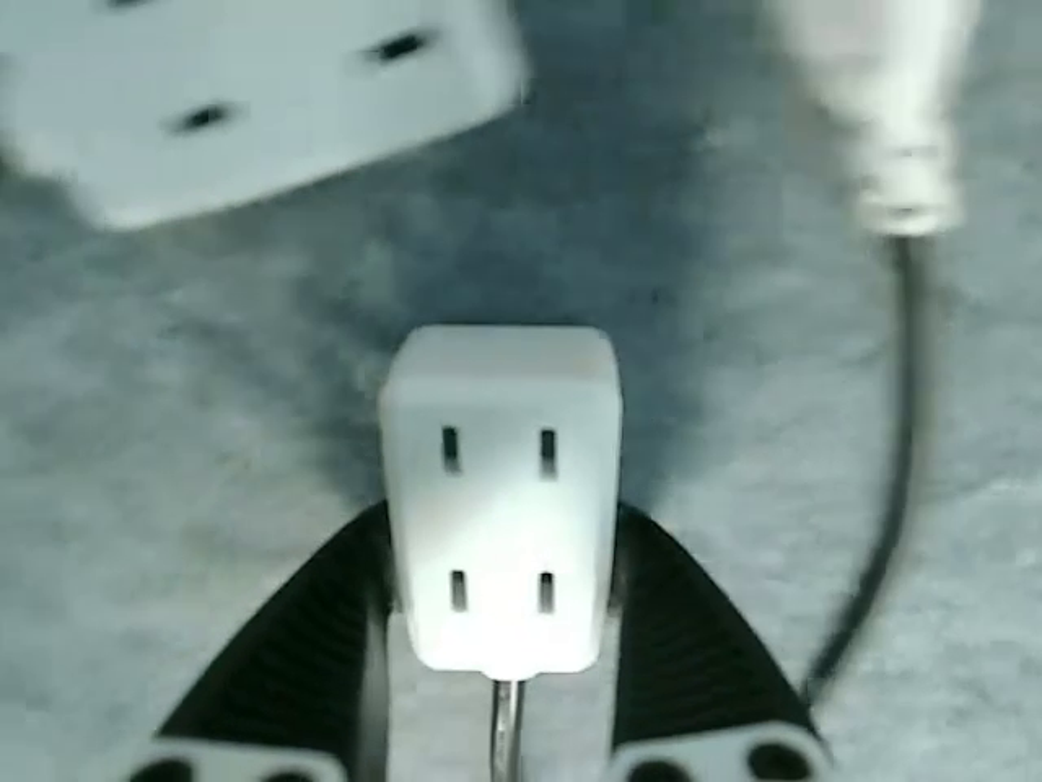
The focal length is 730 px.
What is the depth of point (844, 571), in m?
0.13
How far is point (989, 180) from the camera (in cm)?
10.2
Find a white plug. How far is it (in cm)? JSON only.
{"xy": [500, 416], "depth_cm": 9.2}
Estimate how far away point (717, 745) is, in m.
0.08
